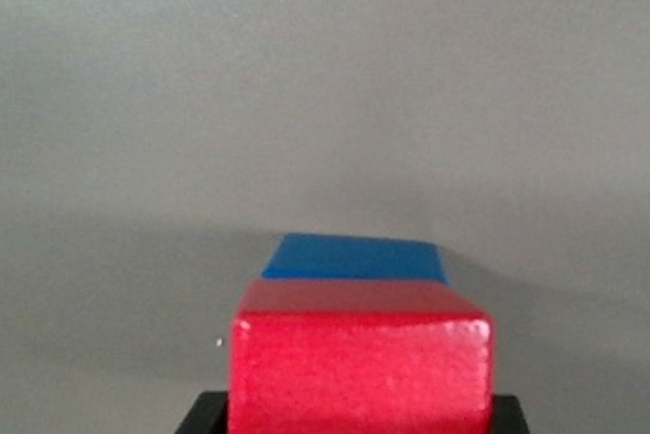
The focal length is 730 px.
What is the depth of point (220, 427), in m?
0.143
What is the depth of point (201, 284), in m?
0.232
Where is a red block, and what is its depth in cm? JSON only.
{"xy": [357, 421], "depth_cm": 13.9}
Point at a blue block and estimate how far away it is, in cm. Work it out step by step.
Pixel: (350, 260)
Opposite edges: (272, 256), (442, 261)
Apparent size = √((442 − 272)² + (261 − 256)²) = 170 px
Physical size ≈ 5.0 cm
Distance = focal length × physical size ÷ apparent size = 730 × 5.0 ÷ 170 = 21.5 cm
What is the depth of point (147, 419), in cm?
23.7
